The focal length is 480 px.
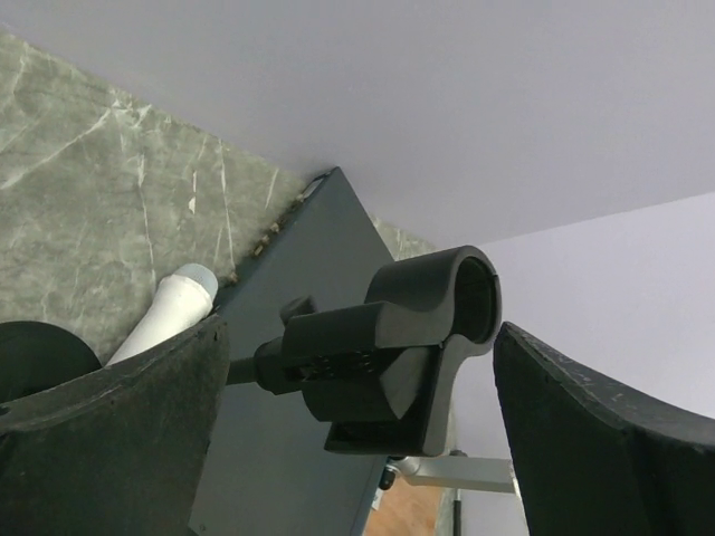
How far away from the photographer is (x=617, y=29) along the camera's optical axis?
0.432 meters

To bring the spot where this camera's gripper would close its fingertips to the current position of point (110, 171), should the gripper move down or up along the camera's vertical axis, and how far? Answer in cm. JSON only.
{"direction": "up", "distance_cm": 10.3}

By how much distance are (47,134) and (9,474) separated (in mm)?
411

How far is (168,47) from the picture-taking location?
1.373 ft

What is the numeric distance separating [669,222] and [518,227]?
254 millimetres

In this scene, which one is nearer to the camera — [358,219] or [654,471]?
[654,471]

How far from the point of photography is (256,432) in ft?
1.430

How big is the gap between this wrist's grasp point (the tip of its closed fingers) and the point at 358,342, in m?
0.010

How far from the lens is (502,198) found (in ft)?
2.545

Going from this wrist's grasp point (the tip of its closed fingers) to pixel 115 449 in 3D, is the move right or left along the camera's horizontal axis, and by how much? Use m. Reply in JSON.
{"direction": "left", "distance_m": 0.044}

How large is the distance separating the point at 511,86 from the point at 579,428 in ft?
1.602

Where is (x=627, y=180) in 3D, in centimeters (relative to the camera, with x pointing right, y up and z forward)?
(42.2, 13.7, 73.1)

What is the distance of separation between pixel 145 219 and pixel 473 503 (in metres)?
0.784

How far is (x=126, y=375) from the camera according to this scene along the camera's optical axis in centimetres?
9.6

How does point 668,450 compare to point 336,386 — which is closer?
point 668,450

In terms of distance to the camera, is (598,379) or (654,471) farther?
(598,379)

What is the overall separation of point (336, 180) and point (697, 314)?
2.049 feet

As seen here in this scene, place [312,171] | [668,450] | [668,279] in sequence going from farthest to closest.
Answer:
[668,279] → [312,171] → [668,450]

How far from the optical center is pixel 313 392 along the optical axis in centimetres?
15.8

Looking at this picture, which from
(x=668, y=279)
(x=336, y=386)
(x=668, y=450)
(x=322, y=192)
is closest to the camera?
(x=668, y=450)

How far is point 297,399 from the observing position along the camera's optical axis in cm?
48.7

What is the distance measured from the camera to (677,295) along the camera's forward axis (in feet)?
2.546

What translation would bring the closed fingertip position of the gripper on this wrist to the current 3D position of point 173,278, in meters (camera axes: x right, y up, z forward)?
(-0.161, 0.009, 0.279)

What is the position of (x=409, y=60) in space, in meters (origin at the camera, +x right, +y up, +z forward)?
(0.050, 0.197, 0.456)

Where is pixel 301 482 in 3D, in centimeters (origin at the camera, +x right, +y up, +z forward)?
(-5.4, -20.8, 46.6)

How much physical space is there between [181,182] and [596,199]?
65.1cm

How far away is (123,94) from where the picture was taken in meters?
0.460
